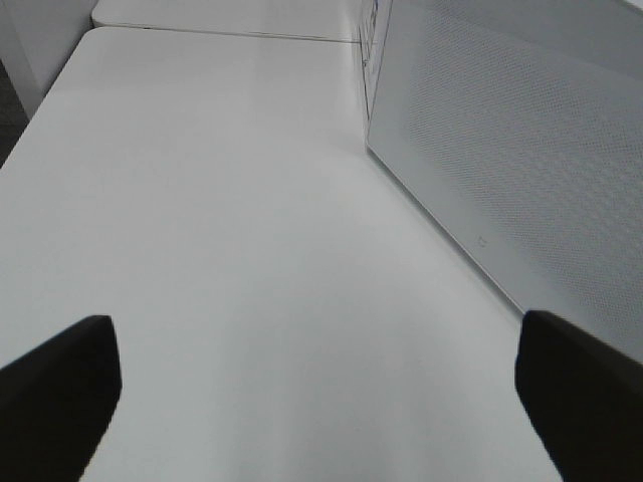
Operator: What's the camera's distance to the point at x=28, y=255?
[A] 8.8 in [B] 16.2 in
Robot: [B] 16.2 in
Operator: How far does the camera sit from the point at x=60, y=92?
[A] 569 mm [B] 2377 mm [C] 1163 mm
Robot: [A] 569 mm
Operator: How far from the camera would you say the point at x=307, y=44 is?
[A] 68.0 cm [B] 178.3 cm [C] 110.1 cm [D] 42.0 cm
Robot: [A] 68.0 cm
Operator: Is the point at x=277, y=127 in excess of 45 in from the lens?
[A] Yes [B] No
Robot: [B] No
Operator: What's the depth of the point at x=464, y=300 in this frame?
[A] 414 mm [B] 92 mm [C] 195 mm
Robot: [A] 414 mm
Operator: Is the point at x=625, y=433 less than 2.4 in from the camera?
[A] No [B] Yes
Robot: [A] No
